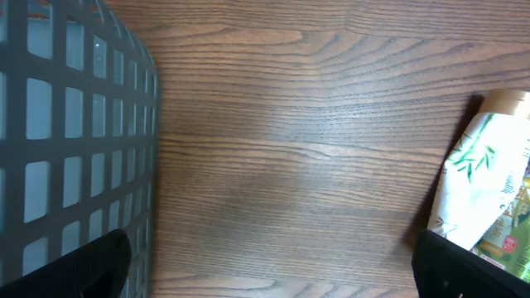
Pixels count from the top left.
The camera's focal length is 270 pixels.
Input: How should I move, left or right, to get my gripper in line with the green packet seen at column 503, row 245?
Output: My answer: right.
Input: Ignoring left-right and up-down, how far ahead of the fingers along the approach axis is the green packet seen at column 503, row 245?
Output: It's 126mm.
